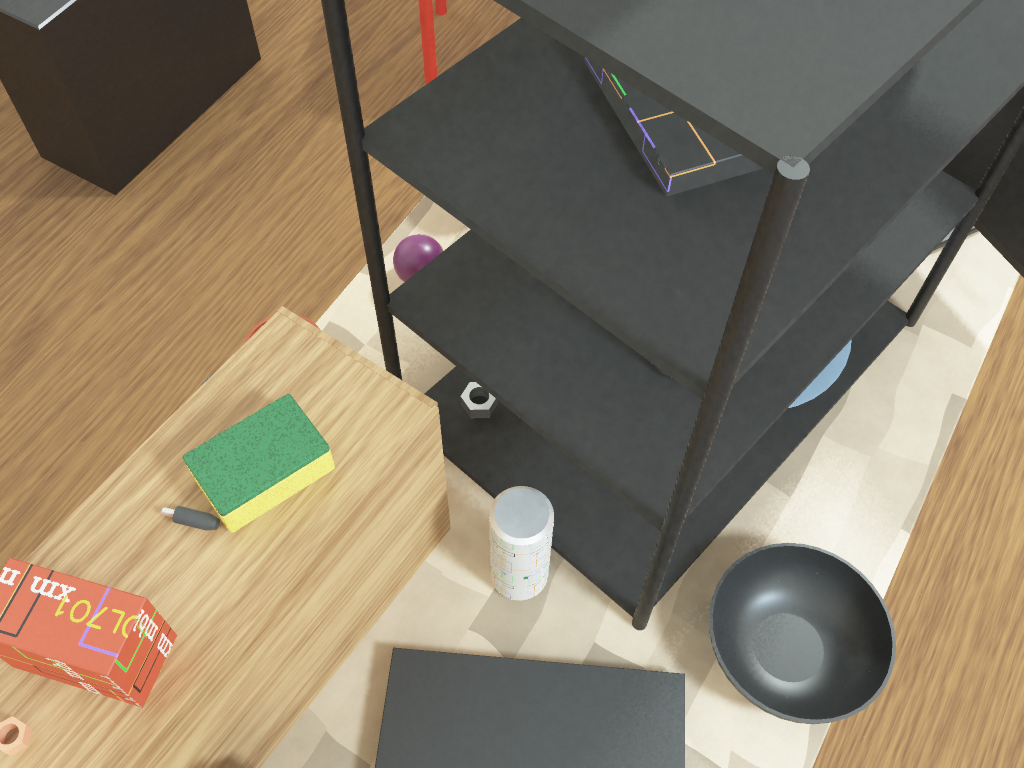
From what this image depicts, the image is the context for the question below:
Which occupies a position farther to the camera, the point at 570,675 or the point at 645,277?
the point at 570,675

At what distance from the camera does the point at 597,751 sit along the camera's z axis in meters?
0.853

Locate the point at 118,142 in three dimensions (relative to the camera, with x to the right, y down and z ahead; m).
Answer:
(-0.819, -0.502, 2.156)

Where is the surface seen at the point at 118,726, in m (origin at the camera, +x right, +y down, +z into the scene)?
(-0.252, 0.219, 0.664)

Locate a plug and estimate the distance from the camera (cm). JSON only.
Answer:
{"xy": [192, 518], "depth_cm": 72.8}

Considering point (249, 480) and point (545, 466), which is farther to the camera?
point (545, 466)

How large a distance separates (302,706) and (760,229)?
606 mm

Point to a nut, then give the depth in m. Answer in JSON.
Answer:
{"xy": [477, 408], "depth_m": 1.021}

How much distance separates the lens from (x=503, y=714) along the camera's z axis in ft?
2.848

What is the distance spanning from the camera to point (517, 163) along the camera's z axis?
70.0cm

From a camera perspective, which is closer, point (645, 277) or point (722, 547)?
point (645, 277)

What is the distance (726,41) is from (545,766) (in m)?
0.600

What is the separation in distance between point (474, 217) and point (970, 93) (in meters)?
0.371

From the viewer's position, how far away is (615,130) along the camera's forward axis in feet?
2.353

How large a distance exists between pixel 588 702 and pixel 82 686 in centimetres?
40.6

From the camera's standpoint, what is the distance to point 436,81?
2.433ft

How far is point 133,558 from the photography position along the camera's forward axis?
724 millimetres

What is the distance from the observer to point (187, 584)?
2.344ft

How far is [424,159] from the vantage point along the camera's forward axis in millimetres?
701
